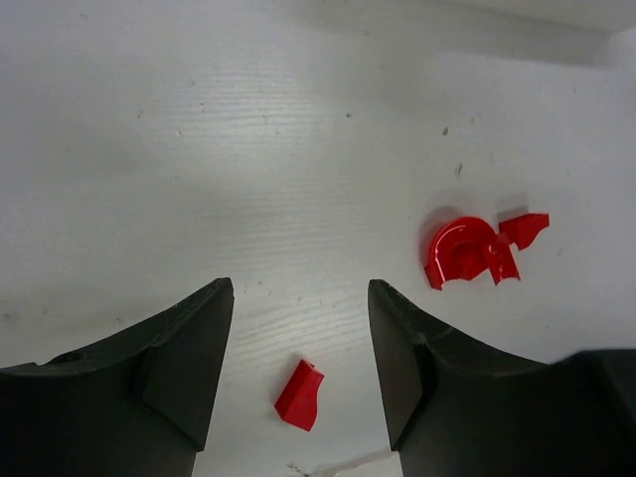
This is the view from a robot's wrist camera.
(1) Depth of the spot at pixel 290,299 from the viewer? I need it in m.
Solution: Roughly 0.219 meters.
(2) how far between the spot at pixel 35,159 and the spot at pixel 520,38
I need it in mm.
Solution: Roughly 301 millimeters.
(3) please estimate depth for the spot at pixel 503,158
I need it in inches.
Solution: Roughly 10.7 inches.
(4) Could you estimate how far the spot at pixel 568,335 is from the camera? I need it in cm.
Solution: Roughly 31.8 centimeters.
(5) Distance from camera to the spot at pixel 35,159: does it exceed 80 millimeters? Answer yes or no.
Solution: Yes.
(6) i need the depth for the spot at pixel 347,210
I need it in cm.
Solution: Roughly 22.7 centimeters.
